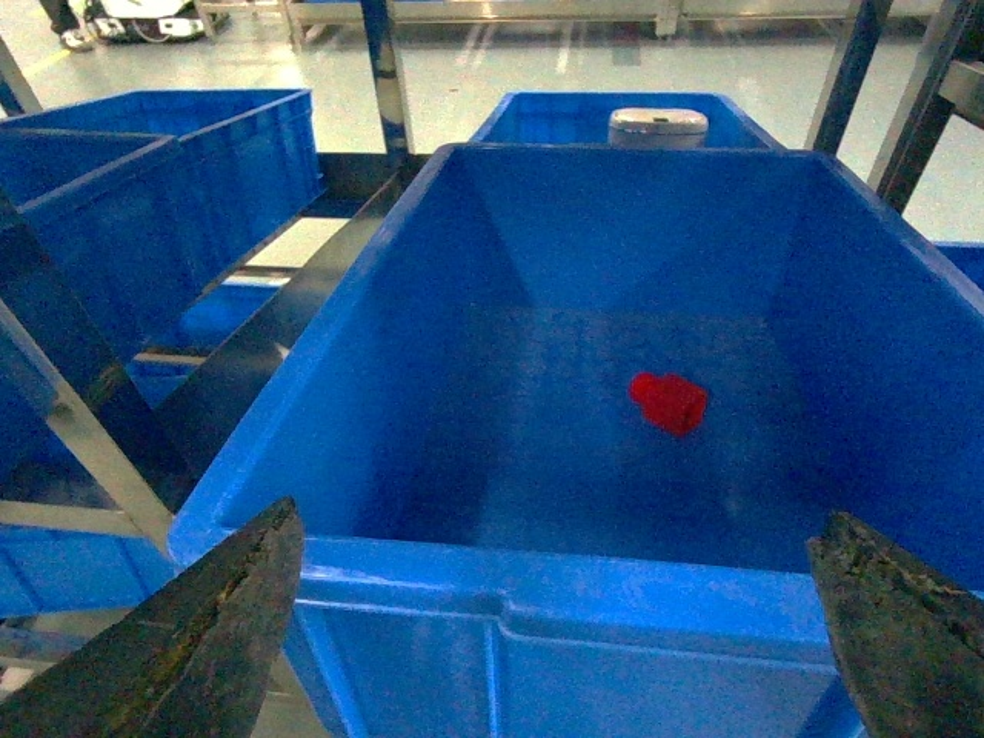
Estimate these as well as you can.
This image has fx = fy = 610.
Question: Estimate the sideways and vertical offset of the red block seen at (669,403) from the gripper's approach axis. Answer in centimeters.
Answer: It's 11.9 cm right and 18.9 cm down.

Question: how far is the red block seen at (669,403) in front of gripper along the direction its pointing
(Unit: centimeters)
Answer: Around 33.5 cm forward.

